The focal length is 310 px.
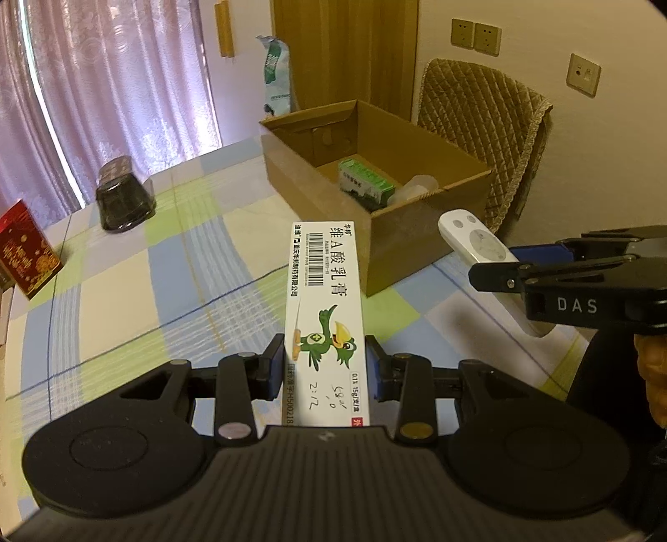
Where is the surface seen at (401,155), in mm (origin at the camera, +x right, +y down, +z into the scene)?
(134, -198, 523)

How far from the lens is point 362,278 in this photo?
373mm

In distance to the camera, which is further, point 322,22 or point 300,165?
point 322,22

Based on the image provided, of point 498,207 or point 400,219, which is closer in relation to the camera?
point 400,219

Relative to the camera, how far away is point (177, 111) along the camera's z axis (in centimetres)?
124.7

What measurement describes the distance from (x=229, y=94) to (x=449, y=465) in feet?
4.322

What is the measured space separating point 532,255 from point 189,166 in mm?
706

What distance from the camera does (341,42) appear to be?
0.690m

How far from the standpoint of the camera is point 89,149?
1085 mm

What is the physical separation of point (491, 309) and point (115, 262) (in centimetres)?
59.0

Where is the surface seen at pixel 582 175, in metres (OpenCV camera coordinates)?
(0.654, -0.231, 0.568)

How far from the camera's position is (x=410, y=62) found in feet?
2.781

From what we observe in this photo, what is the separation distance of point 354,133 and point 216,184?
304 mm

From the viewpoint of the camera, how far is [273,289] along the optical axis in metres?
0.407

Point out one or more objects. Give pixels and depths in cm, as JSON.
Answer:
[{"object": "open cardboard box", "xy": [316, 187], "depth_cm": 38.1}, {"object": "checked tablecloth", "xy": [124, 292], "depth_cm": 40.6}, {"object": "remote", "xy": [475, 242], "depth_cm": 20.0}, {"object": "long white ointment box", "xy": [325, 300], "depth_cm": 15.2}]

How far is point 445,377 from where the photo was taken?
9.2 centimetres

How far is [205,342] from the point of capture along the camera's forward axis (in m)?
0.351

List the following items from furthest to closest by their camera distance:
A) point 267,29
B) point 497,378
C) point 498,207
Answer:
1. point 498,207
2. point 267,29
3. point 497,378
